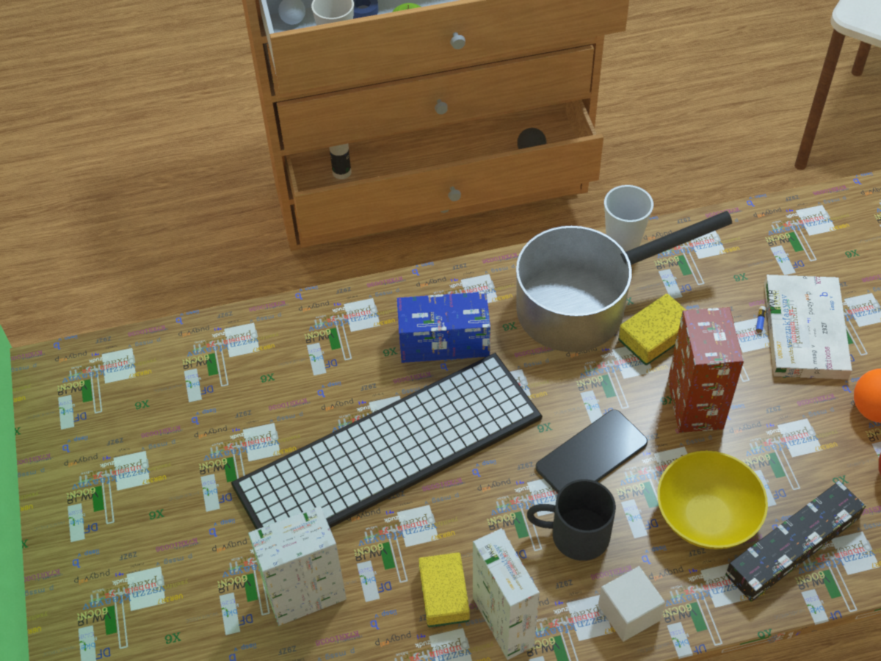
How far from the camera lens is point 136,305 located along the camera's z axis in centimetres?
295.8

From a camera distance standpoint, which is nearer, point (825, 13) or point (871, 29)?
point (871, 29)

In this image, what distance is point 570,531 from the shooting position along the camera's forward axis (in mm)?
1695

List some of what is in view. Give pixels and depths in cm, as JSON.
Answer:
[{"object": "battery", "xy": [760, 319], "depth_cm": 196.9}]

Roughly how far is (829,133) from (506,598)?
81.59 inches

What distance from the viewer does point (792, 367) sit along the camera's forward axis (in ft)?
6.233

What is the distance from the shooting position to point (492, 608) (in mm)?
1631

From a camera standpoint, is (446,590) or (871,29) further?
(871,29)

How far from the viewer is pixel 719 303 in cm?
200.1

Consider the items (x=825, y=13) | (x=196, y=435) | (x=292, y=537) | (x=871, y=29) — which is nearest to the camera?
(x=292, y=537)

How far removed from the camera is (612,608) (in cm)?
166.2

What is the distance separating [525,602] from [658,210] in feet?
5.618

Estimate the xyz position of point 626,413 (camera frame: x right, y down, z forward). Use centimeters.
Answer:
(27.0, 12.1, 188.7)

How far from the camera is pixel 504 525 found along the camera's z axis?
1.785 m

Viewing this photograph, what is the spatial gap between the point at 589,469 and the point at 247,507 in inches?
18.86

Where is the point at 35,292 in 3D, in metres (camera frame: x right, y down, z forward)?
(-0.930, -0.087, 2.986)

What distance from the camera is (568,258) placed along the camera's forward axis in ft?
6.658

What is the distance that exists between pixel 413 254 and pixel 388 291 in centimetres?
100.9
